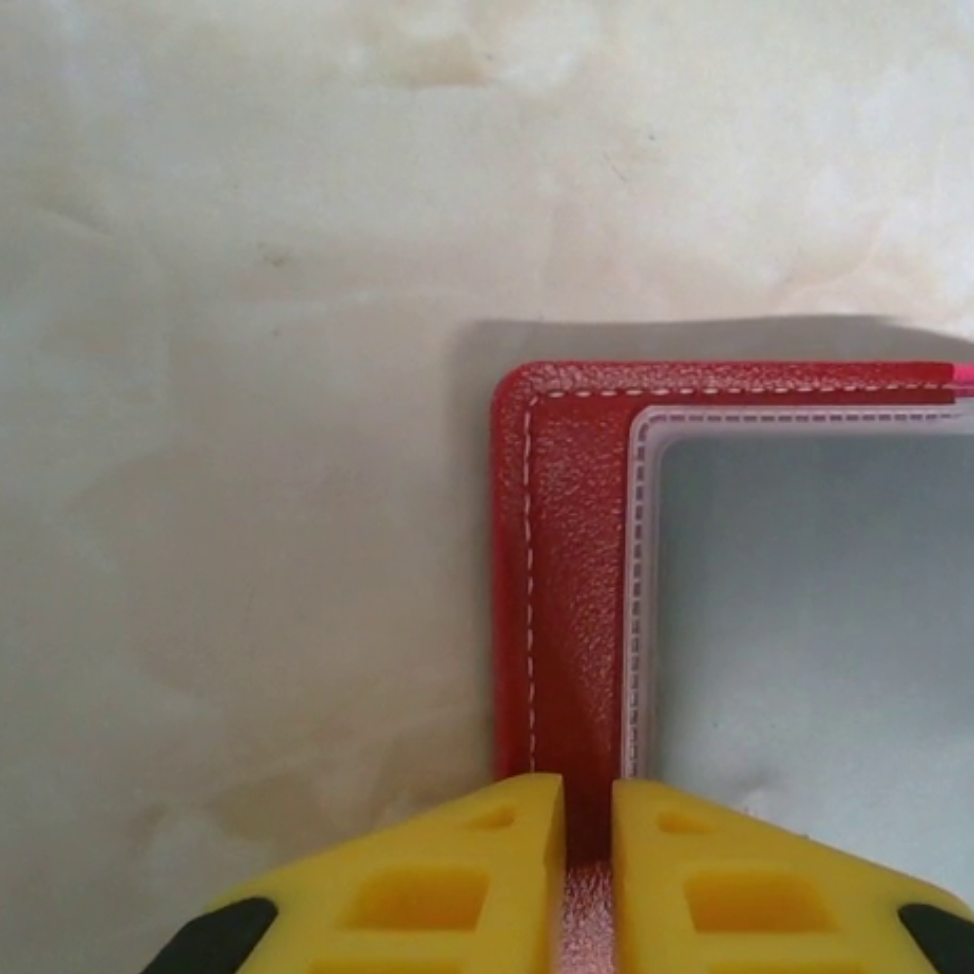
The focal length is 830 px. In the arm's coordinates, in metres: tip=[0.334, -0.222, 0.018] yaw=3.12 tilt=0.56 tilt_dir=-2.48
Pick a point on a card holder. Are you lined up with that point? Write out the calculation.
Card holder: pixel (565, 573)
Where the gripper would land: (589, 817)
Error right in the image ≈ -0.004 m
Error up in the image ≈ 0.028 m
Image right, in the arm's axes = (cos(yaw), sin(yaw)) = (cos(3.12), sin(3.12)) = (-1.000, 0.022)
Image up, in the arm's axes = (-sin(yaw), cos(yaw)) = (-0.022, -1.000)
Move = error right · image right + error up · image up = -0.004 · (-1.000, 0.022) + 0.028 · (-0.022, -1.000) = (0.003, -0.028) m
New position = tip + move = (0.334, -0.222) + (0.003, -0.028) = (0.337, -0.250) m
Length of the move = √(0.003² + (-0.028)²) = 0.028 m
Lined up (within 0.02 m)? 0.028 ≥ 0.02, so no
